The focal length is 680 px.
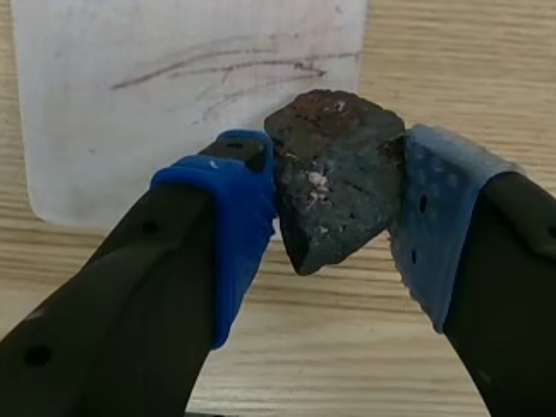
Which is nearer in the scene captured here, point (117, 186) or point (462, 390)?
point (117, 186)

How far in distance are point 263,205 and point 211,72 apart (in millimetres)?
28

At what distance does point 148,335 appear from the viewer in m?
0.093

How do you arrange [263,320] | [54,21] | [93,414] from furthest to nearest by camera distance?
[263,320] > [54,21] > [93,414]

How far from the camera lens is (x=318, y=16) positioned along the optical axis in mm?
110

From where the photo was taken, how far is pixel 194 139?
0.397ft

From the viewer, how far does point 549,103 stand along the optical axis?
0.432ft

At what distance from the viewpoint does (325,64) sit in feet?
0.375

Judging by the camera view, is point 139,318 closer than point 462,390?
Yes

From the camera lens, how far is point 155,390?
0.327ft

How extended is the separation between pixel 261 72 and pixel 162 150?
0.077ft

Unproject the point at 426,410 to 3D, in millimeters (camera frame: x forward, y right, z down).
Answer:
(171, 37, 50)

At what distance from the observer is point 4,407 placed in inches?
2.86

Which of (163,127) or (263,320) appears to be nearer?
(163,127)

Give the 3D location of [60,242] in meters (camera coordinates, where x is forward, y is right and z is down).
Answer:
(0.148, -0.048, 0.007)

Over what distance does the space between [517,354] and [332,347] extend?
6.1 centimetres

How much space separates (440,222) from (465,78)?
29 mm

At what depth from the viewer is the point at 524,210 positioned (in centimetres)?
10.6

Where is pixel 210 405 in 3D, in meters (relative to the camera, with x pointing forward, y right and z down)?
(0.172, -0.017, 0.049)

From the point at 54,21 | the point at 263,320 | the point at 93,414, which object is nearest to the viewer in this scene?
the point at 93,414

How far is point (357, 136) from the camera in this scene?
0.419 feet

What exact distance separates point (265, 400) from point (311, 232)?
6.0 cm
